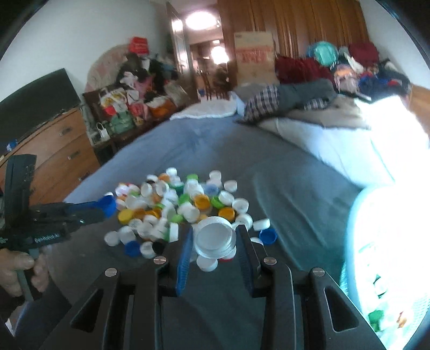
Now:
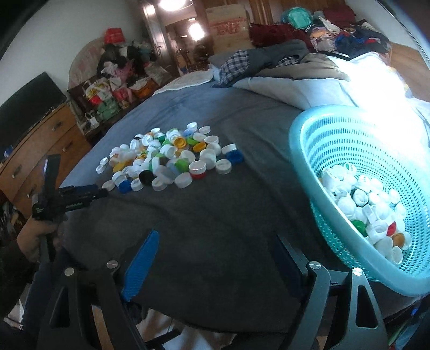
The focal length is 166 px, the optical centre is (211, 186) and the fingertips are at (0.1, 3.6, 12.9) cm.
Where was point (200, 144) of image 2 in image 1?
[227, 210]
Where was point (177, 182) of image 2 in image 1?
[201, 264]
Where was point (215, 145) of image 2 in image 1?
[247, 219]
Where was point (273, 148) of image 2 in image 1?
[309, 226]
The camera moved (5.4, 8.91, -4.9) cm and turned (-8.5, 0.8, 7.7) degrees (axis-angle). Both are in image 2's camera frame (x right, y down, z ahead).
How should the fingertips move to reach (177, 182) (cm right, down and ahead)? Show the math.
Match in image 1: (201, 264)
Lens distortion: too large to triangulate
Depth ≈ 28.6 cm
Right of the camera ≈ -6.0 cm
Down from the camera ≈ -0.6 cm
Offset = (right, down, depth) − fingertips = (-6.0, -0.6, 28.6) − (0.1, 3.6, 12.9) = (-6.1, -4.2, 15.7) cm
Would the fingertips close on that exact spot? no
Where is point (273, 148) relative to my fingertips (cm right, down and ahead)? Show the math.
Match in image 1: (309, 226)
Lens distortion: too large to triangulate
Depth ≈ 33.0 cm
Right of the camera ≈ 13.2 cm
Down from the camera ≈ -8.0 cm
Offset = (right, down, depth) − fingertips = (13.2, -8.0, 33.0) − (0.1, 3.6, 12.9) = (13.1, -11.6, 20.1) cm
Would the fingertips close on that exact spot? no
